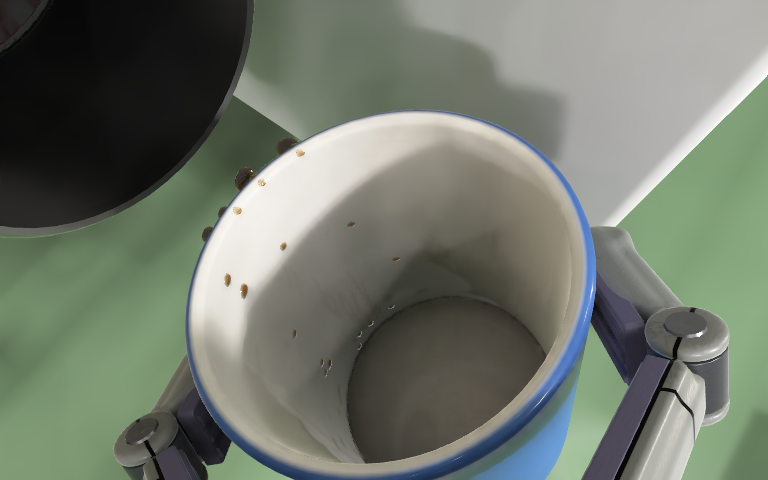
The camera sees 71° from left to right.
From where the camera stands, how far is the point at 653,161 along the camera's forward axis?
0.136 metres

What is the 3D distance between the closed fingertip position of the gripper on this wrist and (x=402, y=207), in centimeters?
3.3

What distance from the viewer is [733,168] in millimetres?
472

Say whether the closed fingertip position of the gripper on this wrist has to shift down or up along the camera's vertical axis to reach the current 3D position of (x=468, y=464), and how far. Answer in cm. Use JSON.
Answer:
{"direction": "down", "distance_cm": 1.7}

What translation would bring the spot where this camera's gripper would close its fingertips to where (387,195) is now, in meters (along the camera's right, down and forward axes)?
(-0.004, -0.029, 0.016)

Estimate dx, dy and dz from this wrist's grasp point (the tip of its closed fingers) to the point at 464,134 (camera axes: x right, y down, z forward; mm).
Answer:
(13, -40, -11)

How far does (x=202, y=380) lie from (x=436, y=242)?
84mm

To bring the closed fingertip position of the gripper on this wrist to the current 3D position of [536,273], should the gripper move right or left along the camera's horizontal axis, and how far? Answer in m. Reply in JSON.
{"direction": "right", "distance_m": 0.034}

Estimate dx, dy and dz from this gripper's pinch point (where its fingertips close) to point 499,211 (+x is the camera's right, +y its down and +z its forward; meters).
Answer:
(0.024, -0.024, 0.005)

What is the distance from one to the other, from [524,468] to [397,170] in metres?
0.074

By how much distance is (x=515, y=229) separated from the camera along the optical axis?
134 mm

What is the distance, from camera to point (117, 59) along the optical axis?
18.6cm

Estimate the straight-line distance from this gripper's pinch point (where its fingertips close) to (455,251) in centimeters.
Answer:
4.3

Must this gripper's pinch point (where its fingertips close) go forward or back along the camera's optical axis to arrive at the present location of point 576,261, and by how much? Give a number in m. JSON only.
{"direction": "back", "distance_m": 0.035}

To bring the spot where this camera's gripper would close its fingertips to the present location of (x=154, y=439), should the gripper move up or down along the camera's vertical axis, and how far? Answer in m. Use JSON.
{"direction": "down", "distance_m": 0.020}

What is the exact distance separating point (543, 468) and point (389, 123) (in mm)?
93

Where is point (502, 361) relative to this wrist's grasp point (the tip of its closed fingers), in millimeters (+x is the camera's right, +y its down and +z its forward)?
(34, 23, 48)

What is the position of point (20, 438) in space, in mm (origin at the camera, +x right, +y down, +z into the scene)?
(-270, 147, 402)

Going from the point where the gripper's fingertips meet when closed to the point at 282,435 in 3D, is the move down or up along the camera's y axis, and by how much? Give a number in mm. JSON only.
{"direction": "down", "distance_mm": 22}

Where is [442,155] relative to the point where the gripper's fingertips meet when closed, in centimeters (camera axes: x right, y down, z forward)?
(0.9, -3.7, -0.1)
